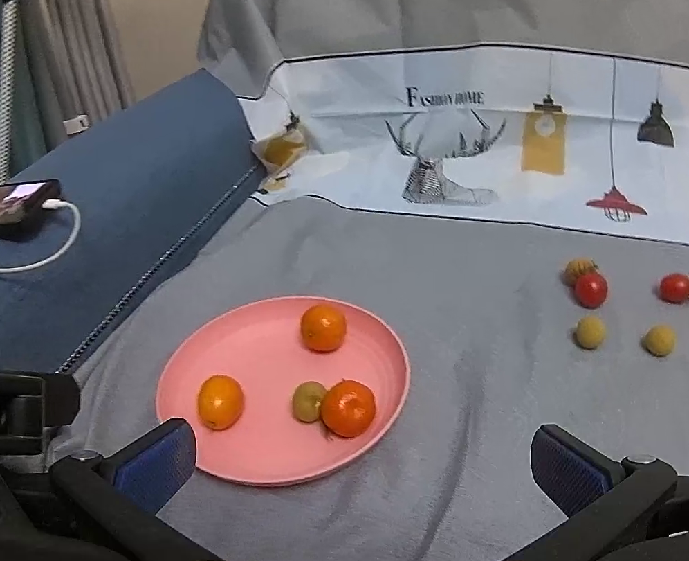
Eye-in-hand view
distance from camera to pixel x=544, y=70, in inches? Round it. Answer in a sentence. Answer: Measured from the camera, pixel x=544, y=70 is 24 in away.
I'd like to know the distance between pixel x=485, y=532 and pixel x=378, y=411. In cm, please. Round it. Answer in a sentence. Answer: The distance of pixel x=485, y=532 from pixel x=378, y=411 is about 12 cm.
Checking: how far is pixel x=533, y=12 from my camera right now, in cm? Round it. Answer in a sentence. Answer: In camera coordinates, pixel x=533, y=12 has a depth of 59 cm.
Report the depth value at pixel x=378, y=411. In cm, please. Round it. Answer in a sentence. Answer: The z-distance from the camera to pixel x=378, y=411 is 36 cm.
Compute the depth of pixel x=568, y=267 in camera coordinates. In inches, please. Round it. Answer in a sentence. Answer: The camera sees pixel x=568, y=267 at a depth of 18 in.
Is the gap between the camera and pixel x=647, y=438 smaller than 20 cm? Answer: No
